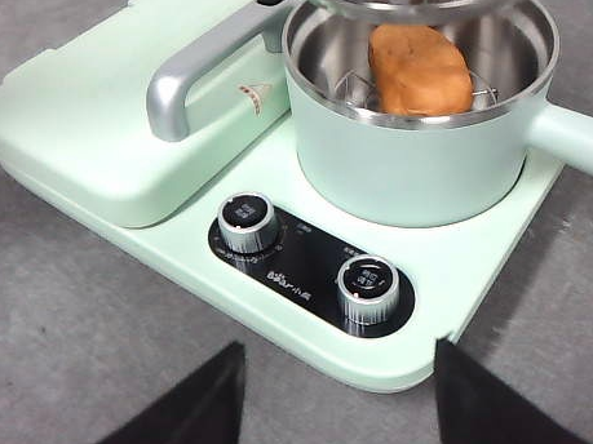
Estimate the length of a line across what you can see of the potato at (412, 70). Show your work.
Actual span ≈ 5.8 cm
Endpoints: (371, 70), (469, 70)
Span in pixels = 469 − 371 = 98 px
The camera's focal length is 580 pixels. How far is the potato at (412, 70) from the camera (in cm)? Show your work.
Depth = focal length × actual span / span in pixels = 580 × 5.8 / 98 = 34.3 cm
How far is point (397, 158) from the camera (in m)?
0.31
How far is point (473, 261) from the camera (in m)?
0.34
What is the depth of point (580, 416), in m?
0.33
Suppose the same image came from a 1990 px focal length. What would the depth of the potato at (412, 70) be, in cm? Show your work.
Depth = focal length × actual span / span in pixels = 1990 × 5.8 / 98 = 117.8 cm
